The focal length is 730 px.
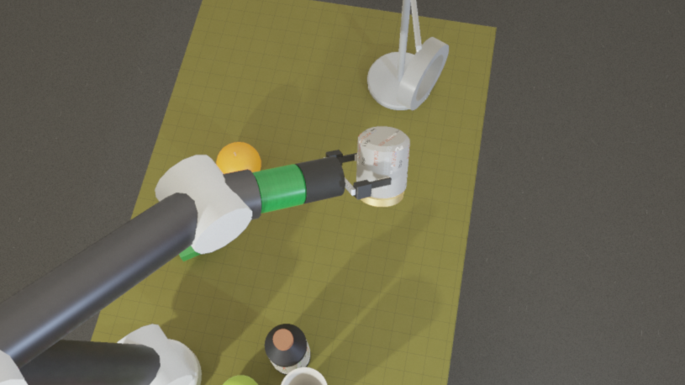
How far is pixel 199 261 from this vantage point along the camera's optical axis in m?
1.307

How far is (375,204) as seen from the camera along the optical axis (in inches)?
43.04

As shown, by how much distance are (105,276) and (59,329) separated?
76mm

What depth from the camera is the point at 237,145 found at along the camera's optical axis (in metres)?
1.316

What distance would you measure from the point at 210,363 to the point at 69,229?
1277 mm

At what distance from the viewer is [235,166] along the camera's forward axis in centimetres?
130.0

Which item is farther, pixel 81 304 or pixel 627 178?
pixel 627 178

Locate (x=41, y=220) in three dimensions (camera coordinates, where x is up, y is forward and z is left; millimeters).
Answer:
(-90, 2340, 957)

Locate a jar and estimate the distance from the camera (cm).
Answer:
(382,162), 105.1 cm

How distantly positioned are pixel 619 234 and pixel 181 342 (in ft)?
5.034

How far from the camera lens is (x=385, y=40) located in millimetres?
1478

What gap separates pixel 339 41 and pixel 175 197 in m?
0.649

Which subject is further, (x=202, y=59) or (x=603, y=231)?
(x=603, y=231)

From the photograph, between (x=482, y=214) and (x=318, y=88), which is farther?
(x=482, y=214)

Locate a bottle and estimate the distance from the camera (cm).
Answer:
[287,348], 111.1 cm

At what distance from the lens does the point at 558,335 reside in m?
2.152

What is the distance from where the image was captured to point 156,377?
1084mm

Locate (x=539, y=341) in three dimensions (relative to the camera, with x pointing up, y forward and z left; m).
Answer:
(-0.440, 2.147, -0.580)

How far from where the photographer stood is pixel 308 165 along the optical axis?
1036 mm
